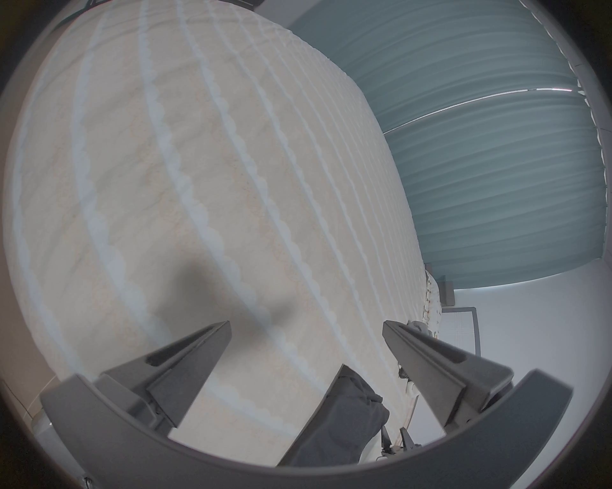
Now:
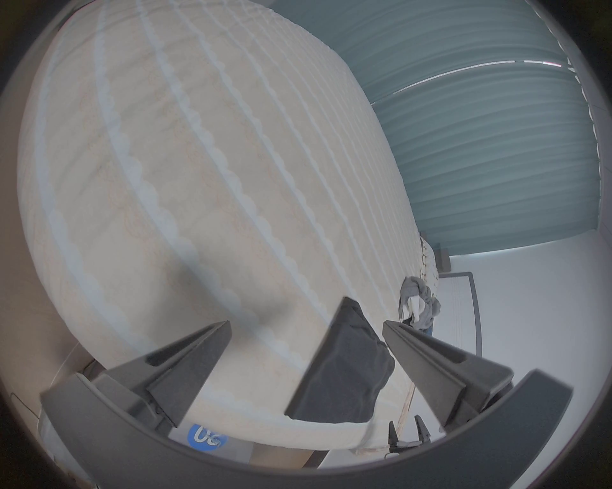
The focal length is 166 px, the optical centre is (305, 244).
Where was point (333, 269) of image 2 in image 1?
[335, 340]
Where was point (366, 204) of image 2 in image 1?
[375, 256]
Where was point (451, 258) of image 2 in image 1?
[456, 291]
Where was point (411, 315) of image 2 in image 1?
hidden
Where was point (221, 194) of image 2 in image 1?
[216, 287]
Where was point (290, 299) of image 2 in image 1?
[289, 380]
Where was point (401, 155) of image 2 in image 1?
[409, 187]
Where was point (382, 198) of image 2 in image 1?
[390, 243]
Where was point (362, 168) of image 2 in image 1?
[373, 214]
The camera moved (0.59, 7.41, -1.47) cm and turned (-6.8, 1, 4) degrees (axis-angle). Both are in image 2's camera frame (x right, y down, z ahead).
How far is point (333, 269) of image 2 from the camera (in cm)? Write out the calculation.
In image 1: (335, 340)
Lens distortion: too large to triangulate
Estimated depth ~ 25.8 cm
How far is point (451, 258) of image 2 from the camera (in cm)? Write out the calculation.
In image 1: (456, 291)
Lens distortion: too large to triangulate
Estimated depth ~ 142.7 cm
